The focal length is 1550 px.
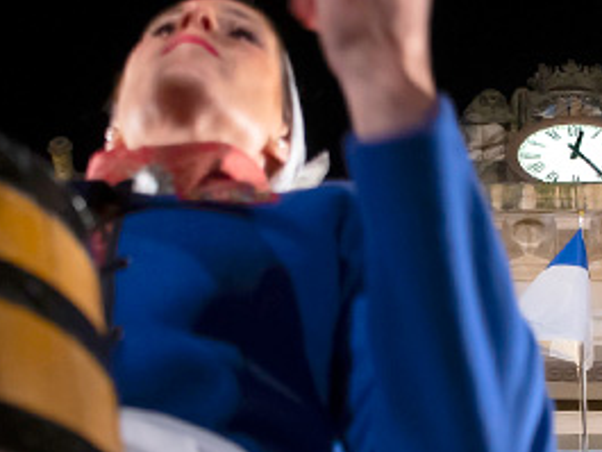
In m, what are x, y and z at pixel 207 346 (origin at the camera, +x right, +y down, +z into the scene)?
(-0.13, 0.17, 2.25)

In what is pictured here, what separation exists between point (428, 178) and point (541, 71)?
21.4 meters

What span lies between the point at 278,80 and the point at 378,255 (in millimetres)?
1062

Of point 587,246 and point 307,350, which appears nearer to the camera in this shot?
point 307,350

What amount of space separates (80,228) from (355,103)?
39 centimetres

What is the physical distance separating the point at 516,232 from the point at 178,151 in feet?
49.0

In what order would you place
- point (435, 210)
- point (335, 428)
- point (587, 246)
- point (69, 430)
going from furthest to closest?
point (587, 246), point (335, 428), point (435, 210), point (69, 430)

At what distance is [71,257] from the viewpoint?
176 centimetres

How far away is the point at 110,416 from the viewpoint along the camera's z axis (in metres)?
1.66

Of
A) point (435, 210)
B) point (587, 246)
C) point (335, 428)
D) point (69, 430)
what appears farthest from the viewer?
point (587, 246)

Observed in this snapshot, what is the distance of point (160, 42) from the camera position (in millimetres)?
2945

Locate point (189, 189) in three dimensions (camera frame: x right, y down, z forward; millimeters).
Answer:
(-187, -62, 2637)

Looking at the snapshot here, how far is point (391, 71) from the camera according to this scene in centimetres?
196

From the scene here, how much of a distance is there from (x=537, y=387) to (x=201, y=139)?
2.93 feet

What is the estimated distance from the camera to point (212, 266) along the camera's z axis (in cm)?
237

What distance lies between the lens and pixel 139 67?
2897 millimetres

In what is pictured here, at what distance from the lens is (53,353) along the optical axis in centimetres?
161

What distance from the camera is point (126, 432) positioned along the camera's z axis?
194cm

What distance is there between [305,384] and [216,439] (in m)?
0.37

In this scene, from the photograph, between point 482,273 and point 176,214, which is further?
point 176,214

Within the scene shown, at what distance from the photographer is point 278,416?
2265mm

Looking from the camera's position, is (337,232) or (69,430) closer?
(69,430)

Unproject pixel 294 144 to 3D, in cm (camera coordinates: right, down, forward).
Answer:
(-1, -17, 315)
